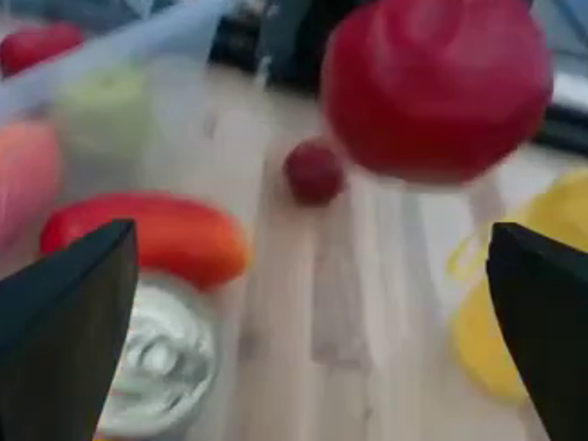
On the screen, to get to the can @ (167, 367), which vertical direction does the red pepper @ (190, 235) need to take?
down

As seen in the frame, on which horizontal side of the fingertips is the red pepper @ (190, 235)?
left

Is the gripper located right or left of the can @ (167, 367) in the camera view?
right

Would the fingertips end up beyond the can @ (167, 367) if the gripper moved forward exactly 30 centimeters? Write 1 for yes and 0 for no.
1

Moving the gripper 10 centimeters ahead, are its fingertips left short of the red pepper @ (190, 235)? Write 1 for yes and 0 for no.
1

